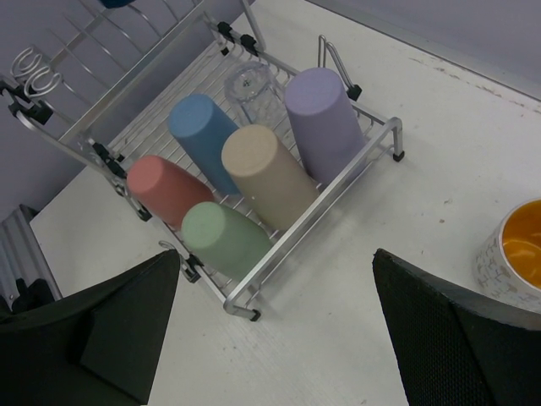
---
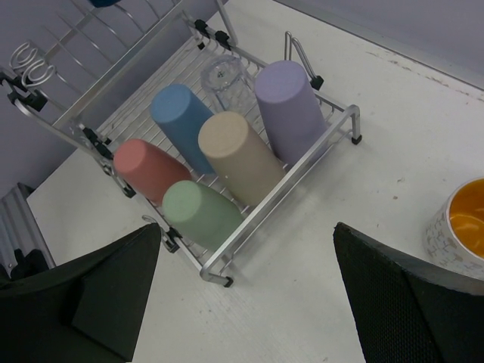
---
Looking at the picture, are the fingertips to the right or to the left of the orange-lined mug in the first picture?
left
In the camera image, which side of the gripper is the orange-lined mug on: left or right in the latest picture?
right
